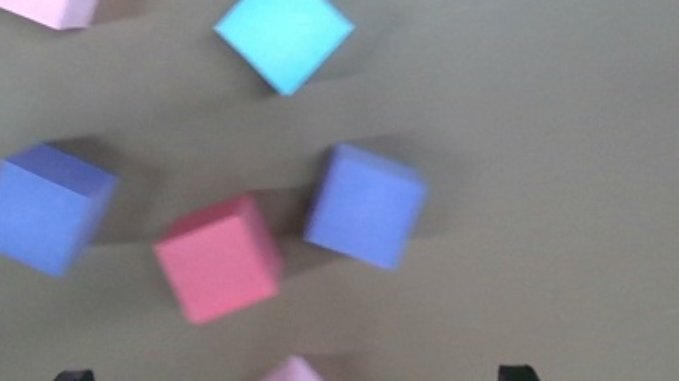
Is the red block at (220, 257) closest to the right or left edge of the photo?

left

If you stood opposite the camera facing the lens, which side is the red block at (220, 257) on, left or right?

right

